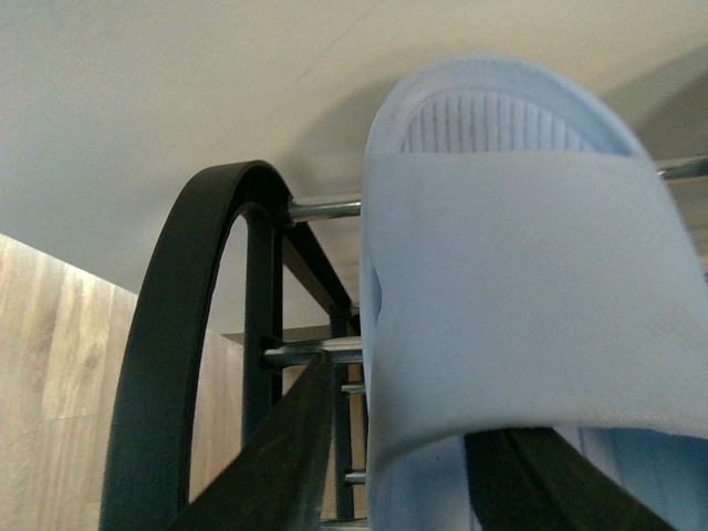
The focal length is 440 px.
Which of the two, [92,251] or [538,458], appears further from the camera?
[92,251]

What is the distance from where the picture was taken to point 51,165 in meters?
0.21

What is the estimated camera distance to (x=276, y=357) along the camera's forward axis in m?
0.15

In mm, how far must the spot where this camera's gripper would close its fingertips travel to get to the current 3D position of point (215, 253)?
49

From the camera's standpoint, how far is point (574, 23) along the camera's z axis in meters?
0.16

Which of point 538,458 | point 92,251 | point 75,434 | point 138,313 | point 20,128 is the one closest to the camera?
point 538,458

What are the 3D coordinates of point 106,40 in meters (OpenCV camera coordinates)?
(-0.085, -0.079, 0.150)

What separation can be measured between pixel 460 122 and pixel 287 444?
12.1 cm

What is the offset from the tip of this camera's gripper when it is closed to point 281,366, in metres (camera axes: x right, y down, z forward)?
(-0.034, 0.012, 0.054)

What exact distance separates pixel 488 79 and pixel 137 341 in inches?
5.25

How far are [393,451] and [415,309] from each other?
0.03m

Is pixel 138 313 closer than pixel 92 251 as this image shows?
Yes

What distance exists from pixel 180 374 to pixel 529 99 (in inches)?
5.32

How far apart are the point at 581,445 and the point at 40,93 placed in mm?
222

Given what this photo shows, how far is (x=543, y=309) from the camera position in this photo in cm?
8.7

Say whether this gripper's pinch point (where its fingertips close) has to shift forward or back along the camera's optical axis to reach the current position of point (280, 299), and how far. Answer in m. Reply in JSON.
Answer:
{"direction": "forward", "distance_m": 0.065}

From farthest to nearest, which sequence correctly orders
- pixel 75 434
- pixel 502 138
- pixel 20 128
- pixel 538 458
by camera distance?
pixel 75 434 > pixel 20 128 > pixel 502 138 > pixel 538 458

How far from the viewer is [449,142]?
0.15 metres

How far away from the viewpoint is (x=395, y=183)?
0.12 meters

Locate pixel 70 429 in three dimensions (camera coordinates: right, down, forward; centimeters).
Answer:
(-44.1, 24.7, 68.1)

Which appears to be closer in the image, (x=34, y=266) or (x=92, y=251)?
(x=92, y=251)

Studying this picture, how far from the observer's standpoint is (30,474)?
0.66m

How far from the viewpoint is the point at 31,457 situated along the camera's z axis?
0.67 metres

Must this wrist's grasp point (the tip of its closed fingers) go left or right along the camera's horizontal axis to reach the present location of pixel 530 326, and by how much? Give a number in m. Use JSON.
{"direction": "right", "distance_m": 0.025}

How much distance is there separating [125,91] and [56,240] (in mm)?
157

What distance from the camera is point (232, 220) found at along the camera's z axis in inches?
4.90

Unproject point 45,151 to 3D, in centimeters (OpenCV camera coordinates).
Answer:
(-14.1, -5.5, 20.0)
